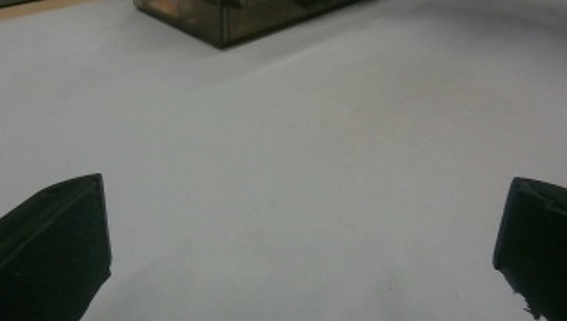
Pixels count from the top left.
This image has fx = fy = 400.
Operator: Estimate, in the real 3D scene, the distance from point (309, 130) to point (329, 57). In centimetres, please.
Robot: Looks like 11.0 centimetres.
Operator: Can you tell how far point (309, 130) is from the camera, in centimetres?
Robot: I'd estimate 24.6 centimetres.
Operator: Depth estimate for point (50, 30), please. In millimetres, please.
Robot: I'd say 336 millimetres.
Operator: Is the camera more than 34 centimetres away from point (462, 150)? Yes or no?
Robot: no
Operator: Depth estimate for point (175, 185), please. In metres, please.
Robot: Roughly 0.199 metres.
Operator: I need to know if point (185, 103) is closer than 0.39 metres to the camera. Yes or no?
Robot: yes
